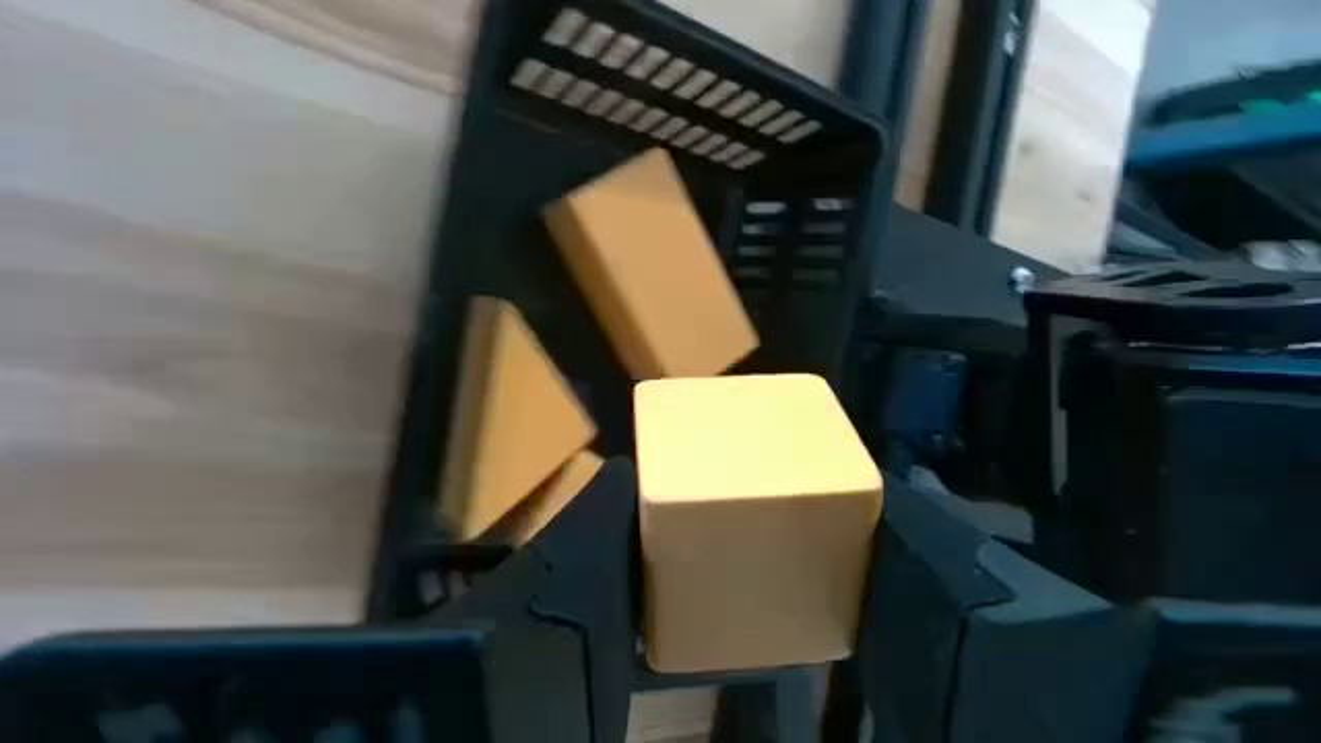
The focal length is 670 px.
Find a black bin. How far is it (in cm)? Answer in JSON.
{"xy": [618, 124], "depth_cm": 19.3}
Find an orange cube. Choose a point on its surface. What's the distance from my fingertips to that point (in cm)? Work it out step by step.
Where the fingertips would meet: pixel (739, 488), depth ≈ 10.9 cm
Orange cube: pixel (748, 496), depth ≈ 7.9 cm
Ahead = object depth - fingertip depth = 7.9 - 10.9 = -3.0 cm
Right of the fingertips ≈ -0.2 cm
Down from the fingertips ≈ -0.4 cm
Total distance = √(ahead² + right² + down²) = √((-3.0)² + (-0.2)² + (-0.4)²) = 3.0 cm
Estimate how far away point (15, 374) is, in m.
0.142
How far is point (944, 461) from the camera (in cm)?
17.9
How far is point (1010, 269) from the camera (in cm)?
26.3
